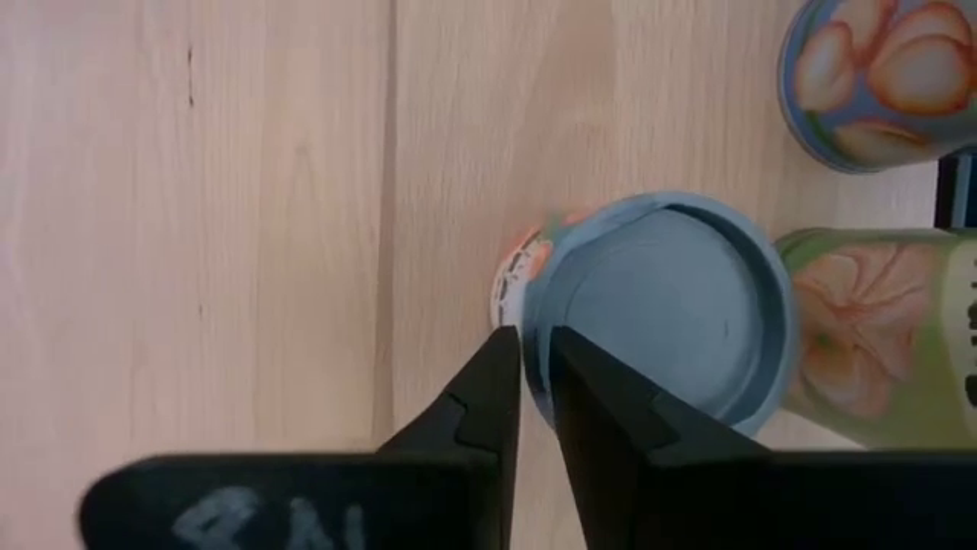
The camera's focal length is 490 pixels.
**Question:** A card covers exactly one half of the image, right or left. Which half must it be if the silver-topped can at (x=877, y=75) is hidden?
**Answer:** right

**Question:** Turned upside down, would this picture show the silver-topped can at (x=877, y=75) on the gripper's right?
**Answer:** no

